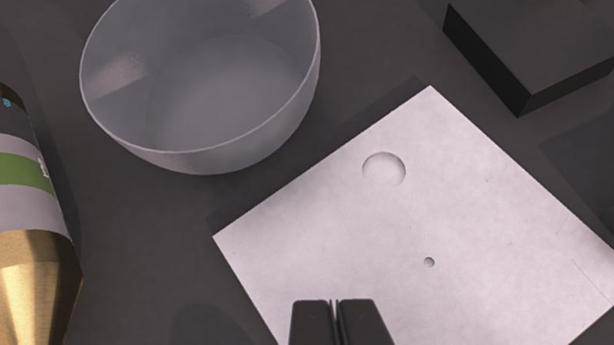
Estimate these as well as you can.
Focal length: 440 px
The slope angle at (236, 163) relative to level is 77 degrees.
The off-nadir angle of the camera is 25 degrees.
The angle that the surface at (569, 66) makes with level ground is 0 degrees.
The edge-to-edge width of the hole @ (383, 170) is 2.4 cm.
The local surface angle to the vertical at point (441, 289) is 90 degrees.
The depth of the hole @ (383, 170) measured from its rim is 0.4 cm.
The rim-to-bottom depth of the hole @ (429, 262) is 0.3 cm.
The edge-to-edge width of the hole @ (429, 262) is 0.5 cm.
